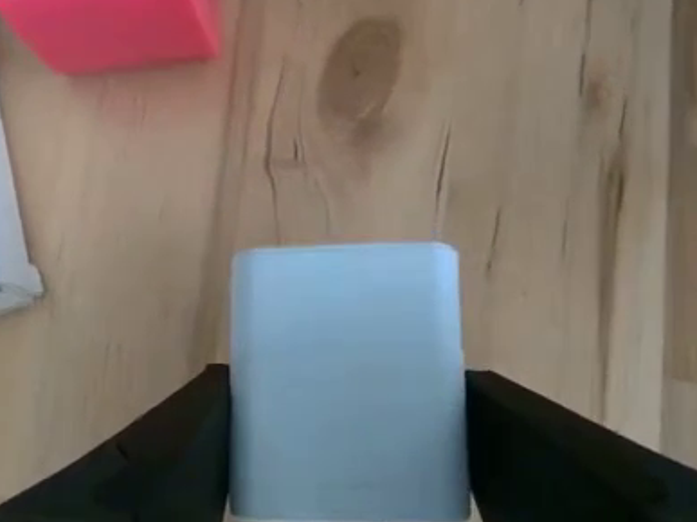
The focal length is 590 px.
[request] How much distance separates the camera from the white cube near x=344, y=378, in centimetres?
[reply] 9.2 cm
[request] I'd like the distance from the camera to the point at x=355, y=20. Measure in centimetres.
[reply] 13.5 cm
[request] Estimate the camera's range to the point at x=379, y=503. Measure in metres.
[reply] 0.088 m
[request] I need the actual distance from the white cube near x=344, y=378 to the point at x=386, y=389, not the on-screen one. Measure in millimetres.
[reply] 7 mm
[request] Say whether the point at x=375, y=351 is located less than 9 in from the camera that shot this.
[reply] yes
